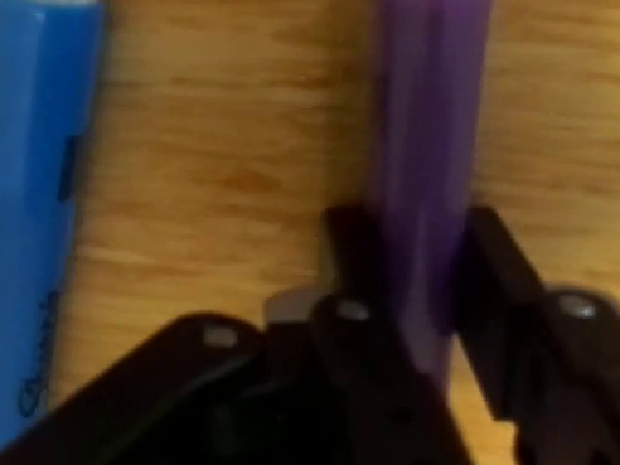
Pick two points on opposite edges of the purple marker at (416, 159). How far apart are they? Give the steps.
Physical size ≈ 1.7 cm
Edge pixels: (370, 155), (472, 164)
Size in the image = √((472 − 370)² + (164 − 155)²) = 102 px
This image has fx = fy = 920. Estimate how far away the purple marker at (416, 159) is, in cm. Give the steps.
Distance from the camera = focal length × physical size / size in the image = 920 × 1.7 / 102 = 15.3 cm
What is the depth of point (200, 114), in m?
0.162
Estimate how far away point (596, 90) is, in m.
0.162
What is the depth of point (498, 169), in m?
0.167
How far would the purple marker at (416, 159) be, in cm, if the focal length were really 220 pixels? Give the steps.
Distance from the camera = focal length × physical size / size in the image = 220 × 1.7 / 102 = 3.7 cm
